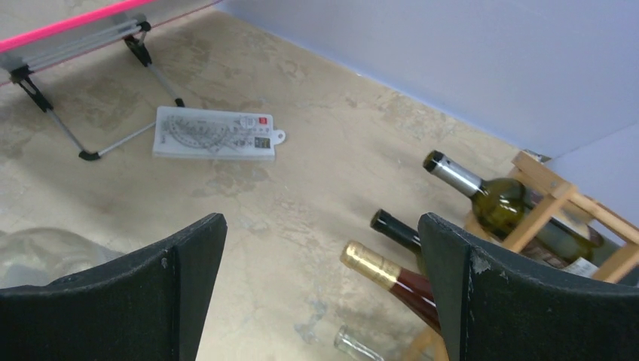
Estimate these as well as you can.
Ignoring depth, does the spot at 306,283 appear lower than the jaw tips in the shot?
Yes.

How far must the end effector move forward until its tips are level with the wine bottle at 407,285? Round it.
5cm.

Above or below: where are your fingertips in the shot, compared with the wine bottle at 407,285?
Above.

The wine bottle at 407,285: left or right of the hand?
Right.

